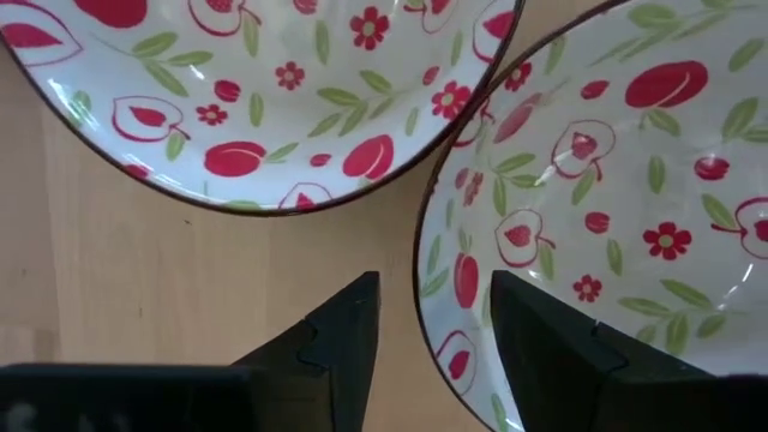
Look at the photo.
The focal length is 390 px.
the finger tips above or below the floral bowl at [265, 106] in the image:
below
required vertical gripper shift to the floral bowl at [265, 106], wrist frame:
4.7 centimeters up
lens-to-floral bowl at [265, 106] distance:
12.4 centimeters
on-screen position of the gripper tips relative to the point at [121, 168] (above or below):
below
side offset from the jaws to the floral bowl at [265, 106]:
4.9 centimeters left
